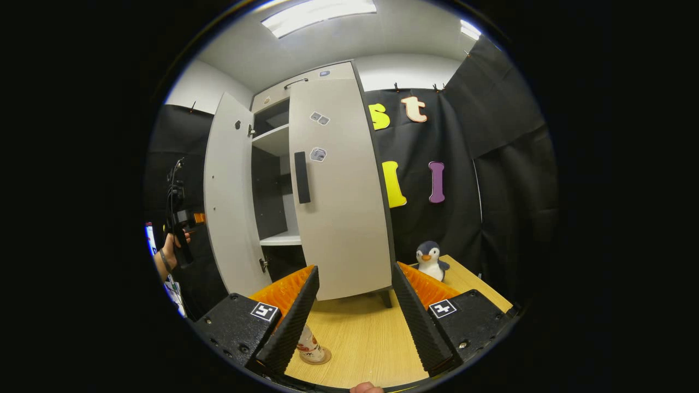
| distance camera to pixel <457, 227> | 0.90m |
| depth to pixel <442, 184> | 0.91m |
| pixel <394, 155> distance from pixel <305, 127> | 0.67m |
| depth reading for pixel <465, 239> | 0.89m |
| pixel <369, 262> depth (from camera) | 0.41m |
| shallower of pixel <308, 156> and pixel <394, 155> | Pixel <308, 156> |
